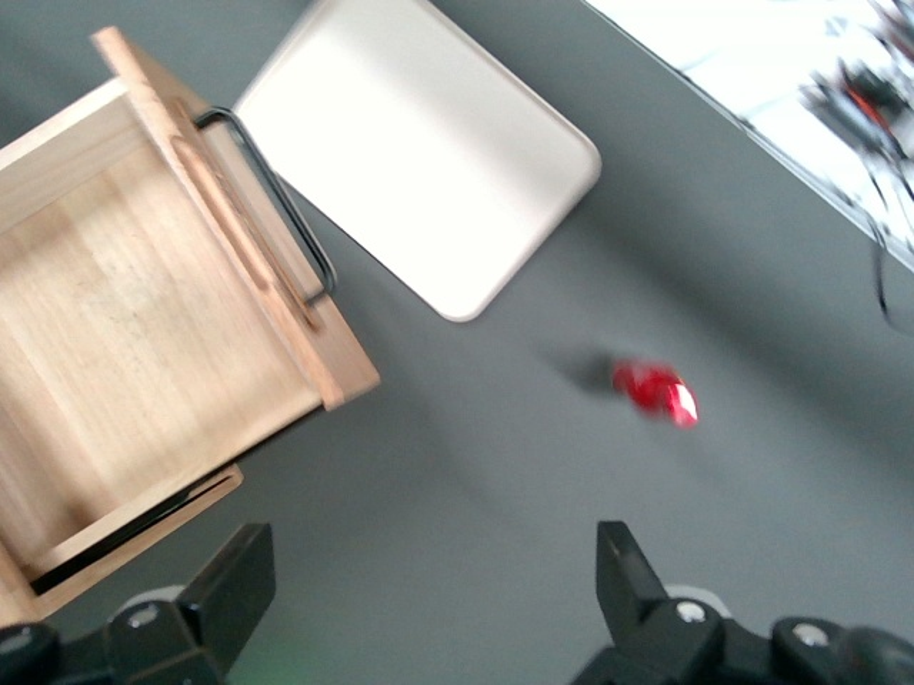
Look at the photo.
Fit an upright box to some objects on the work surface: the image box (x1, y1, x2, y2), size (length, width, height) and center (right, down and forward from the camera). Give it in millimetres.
red shiny object: [613, 360, 698, 428], [59, 49, 147], [215, 51, 589] mm

